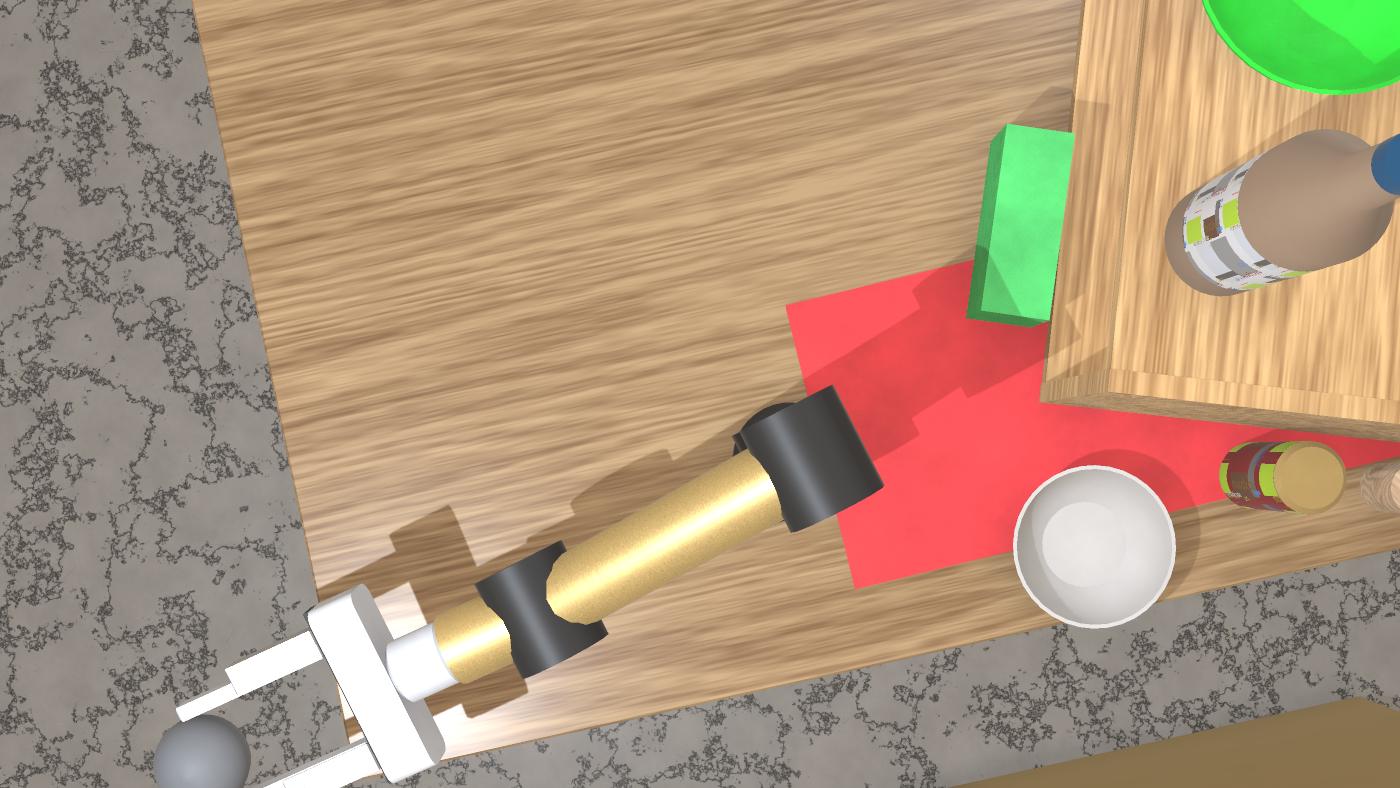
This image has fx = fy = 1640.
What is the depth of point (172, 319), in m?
2.243
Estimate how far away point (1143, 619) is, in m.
2.228
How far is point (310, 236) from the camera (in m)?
1.330
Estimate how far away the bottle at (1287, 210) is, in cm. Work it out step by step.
True size: about 7.4 cm
Edge pixels: (1269, 150), (1306, 273)
Size in the image = sqrt((1306 - 1269)^2 + (273 - 150)^2) = 128 px
Distance from the camera = focal length * true size / size in the image = 1640 * 7.4 / 128 = 94.8 cm
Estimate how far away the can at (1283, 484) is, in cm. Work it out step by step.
True size: about 5.0 cm
Edge pixels: (1283, 442), (1283, 511)
Size in the image = 511 - 442 = 69 px
Distance from the camera = focal length * true size / size in the image = 1640 * 5.0 / 69 = 118.8 cm
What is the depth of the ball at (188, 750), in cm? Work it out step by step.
True size: about 6.3 cm
Edge pixels: (156, 750), (249, 750)
Size in the image = 249 - 156 = 93 px
Distance from the camera = focal length * true size / size in the image = 1640 * 6.3 / 93 = 111.1 cm
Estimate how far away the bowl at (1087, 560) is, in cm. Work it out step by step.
True size: about 12.7 cm
Edge pixels: (1058, 619), (1130, 474)
Size in the image = sqrt((1130 - 1058)^2 + (619 - 474)^2) = 162 px
Distance from the camera = focal length * true size / size in the image = 1640 * 12.7 / 162 = 128.6 cm
